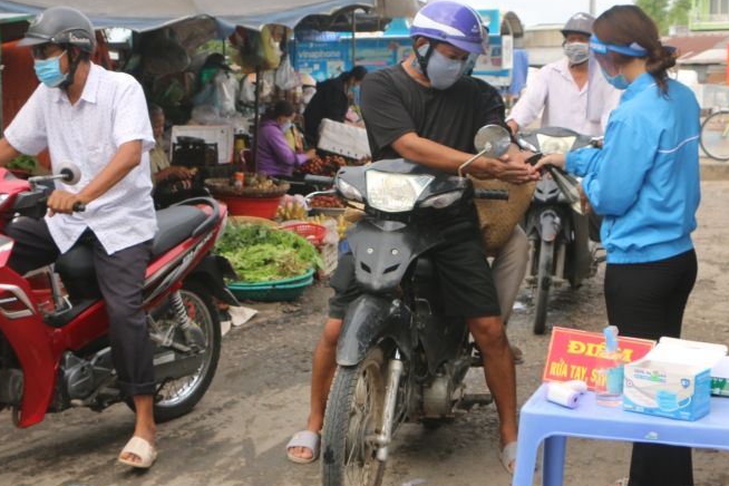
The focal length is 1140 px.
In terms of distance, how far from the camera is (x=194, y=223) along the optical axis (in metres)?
5.54

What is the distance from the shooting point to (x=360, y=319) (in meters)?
4.19

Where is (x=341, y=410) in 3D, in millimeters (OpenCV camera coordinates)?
(-80, 581, 3983)

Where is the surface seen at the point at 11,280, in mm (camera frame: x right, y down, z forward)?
(-1465, 156, 4687)

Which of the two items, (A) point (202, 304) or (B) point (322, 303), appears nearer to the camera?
(A) point (202, 304)

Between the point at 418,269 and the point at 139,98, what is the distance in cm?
142

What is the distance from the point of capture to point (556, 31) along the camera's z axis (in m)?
59.6

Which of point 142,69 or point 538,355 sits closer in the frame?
point 538,355

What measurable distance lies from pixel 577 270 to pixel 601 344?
428 centimetres

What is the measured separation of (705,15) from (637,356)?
82.1 meters

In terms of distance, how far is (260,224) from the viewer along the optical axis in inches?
368

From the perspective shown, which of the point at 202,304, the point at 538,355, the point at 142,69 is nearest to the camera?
the point at 202,304

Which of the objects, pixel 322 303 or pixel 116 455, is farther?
pixel 322 303

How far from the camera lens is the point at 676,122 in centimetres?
409

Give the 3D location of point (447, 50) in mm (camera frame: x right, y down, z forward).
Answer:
(330, -768, 4574)

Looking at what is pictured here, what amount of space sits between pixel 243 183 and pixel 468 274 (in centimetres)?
616

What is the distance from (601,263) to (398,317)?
5820 mm

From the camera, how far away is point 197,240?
555 centimetres

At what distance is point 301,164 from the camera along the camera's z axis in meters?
12.4

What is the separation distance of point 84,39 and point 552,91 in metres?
4.27

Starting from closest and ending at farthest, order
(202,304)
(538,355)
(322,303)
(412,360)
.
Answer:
(412,360) < (202,304) < (538,355) < (322,303)

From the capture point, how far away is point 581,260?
796 cm

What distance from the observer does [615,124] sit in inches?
162
